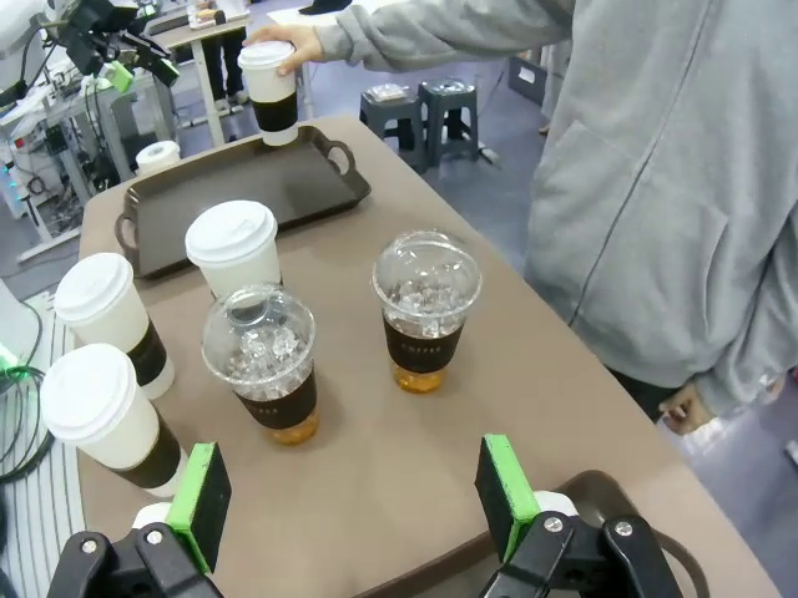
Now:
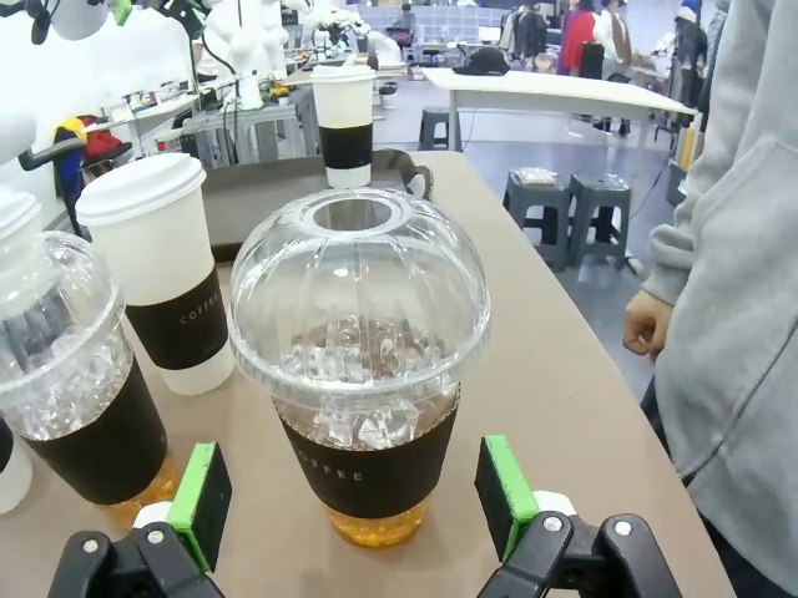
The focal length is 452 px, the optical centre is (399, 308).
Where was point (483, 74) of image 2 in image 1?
[327, 10]
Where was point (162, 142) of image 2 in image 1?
[20, 139]
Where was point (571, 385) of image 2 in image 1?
[490, 283]
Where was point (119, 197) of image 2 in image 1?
[242, 246]
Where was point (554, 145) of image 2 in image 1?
hidden
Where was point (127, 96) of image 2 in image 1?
out of view
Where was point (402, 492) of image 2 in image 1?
[450, 353]
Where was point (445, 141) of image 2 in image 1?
hidden
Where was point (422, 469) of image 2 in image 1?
[457, 339]
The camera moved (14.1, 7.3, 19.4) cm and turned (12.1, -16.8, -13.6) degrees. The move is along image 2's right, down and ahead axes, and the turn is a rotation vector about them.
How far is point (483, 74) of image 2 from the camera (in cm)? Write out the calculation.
In image 1: (327, 10)
Lens distortion: too large to triangulate
Estimated depth ≈ 176.1 cm
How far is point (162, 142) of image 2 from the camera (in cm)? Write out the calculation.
In image 1: (20, 139)
Lens distortion: too large to triangulate
Estimated depth ≈ 256.6 cm
